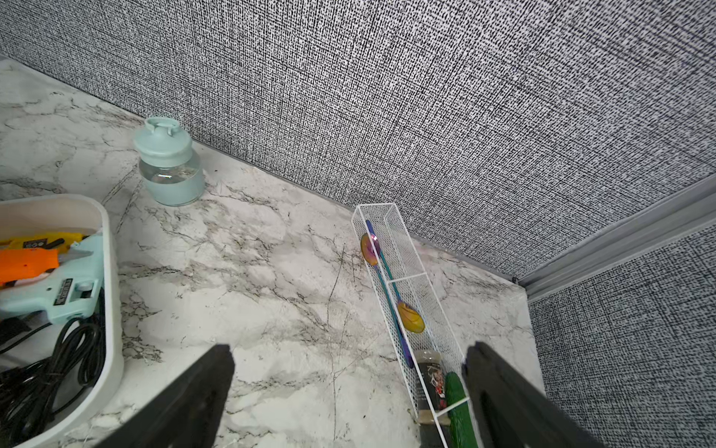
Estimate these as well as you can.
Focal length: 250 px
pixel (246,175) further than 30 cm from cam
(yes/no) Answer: yes
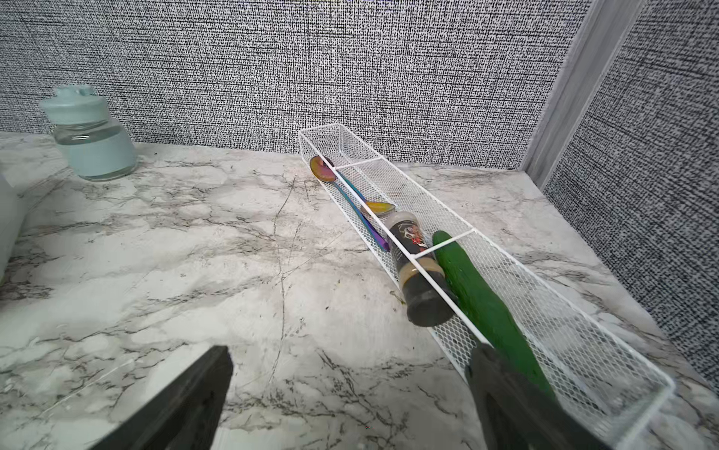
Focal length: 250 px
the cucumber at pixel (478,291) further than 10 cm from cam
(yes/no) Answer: yes
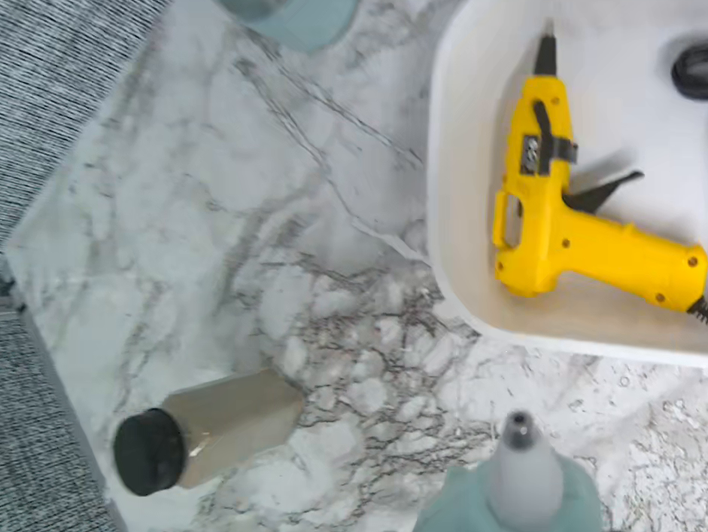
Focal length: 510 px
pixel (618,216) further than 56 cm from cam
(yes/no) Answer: no
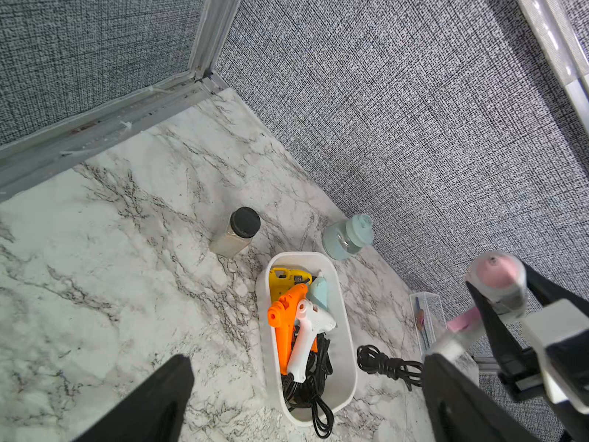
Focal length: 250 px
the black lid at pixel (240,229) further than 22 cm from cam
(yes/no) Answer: yes
